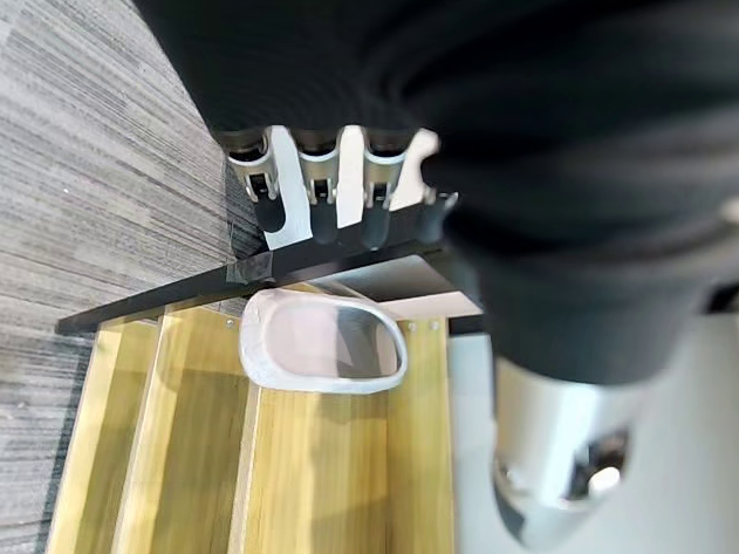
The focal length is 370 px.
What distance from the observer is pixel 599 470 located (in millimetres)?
78

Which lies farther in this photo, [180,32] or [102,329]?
[102,329]

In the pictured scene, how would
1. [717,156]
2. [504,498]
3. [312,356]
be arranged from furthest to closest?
1. [312,356]
2. [504,498]
3. [717,156]

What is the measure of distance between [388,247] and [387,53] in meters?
0.18

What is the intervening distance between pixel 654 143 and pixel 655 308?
2.7 cm

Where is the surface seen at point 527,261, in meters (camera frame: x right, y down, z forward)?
(0.027, -0.003, 0.061)

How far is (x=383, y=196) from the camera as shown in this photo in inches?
5.93

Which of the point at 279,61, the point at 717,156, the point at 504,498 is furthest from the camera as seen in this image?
the point at 504,498

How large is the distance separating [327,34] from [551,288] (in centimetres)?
5.7

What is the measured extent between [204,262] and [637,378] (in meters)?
0.76

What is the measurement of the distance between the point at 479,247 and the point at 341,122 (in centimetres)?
4.6

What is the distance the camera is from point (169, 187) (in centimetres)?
69.3

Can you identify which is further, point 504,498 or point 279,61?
point 504,498

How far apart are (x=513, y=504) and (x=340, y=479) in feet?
0.97

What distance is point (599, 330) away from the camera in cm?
6.2

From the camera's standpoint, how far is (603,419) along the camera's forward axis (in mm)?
71

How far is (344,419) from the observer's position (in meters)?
0.36

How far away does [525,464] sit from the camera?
0.277 feet

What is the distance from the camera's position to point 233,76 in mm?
75

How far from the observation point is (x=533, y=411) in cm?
7.6

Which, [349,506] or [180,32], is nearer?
[180,32]

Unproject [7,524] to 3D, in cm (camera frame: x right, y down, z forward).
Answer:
(-47.2, 32.2, 44.7)

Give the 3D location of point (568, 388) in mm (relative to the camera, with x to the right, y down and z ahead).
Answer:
(39, 22, 69)
